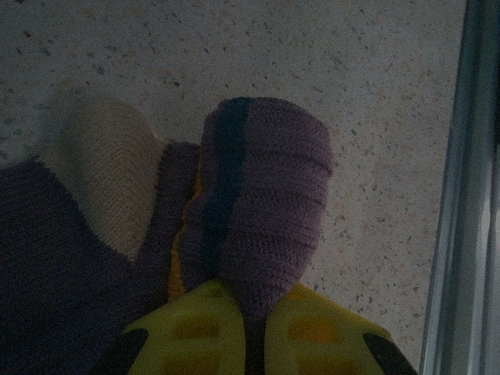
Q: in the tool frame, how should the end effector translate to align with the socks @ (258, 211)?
That's 0.1 cm to the right and 3.3 cm up.
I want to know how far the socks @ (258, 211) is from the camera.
The camera is 7.6 cm from the socks @ (258, 211).
